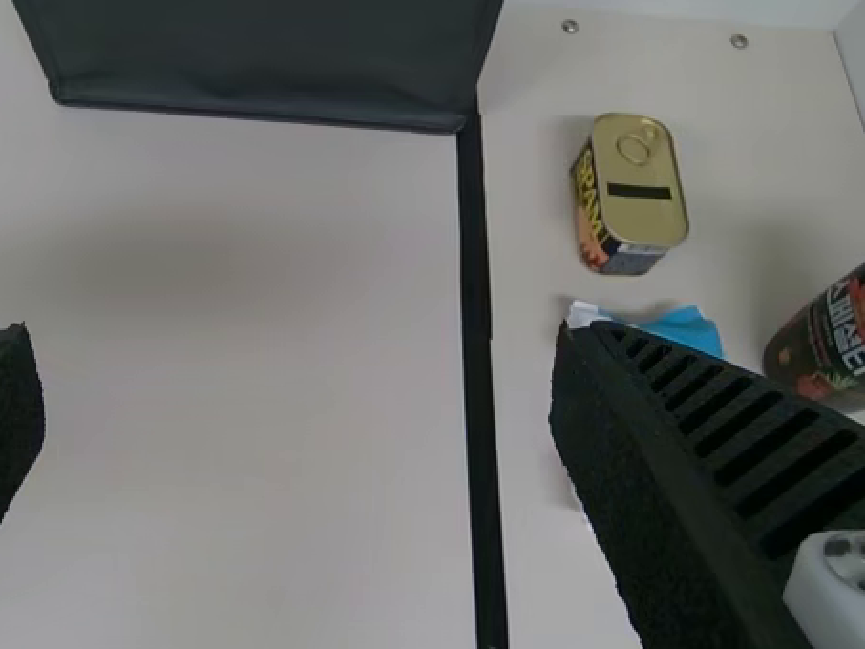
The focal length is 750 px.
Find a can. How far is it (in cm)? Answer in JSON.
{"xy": [631, 220], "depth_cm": 46.3}
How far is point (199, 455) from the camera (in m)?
0.43
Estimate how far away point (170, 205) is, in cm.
49.6
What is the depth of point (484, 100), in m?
0.55
